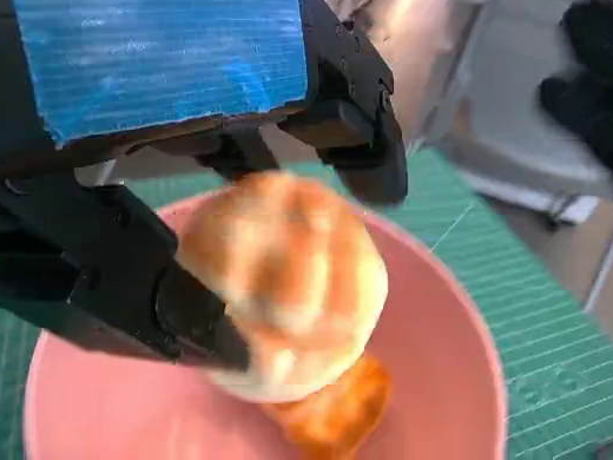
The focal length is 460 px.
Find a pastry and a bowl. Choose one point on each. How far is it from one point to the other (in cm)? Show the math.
Pastry: at (337, 418), depth: about 23.2 cm
Bowl: at (449, 355), depth: about 23.9 cm
Offset in the image plane: about 6.5 cm
Depth offset = 23.9 - 23.2 = 0.7 cm
Total distance = sqrt(offset in the image plane^2 + depth offset^2) = sqrt(6.5^2 + 0.7^2) = 6.5 cm
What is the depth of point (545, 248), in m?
1.22
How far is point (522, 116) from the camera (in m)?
0.95
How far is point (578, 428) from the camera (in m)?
0.28
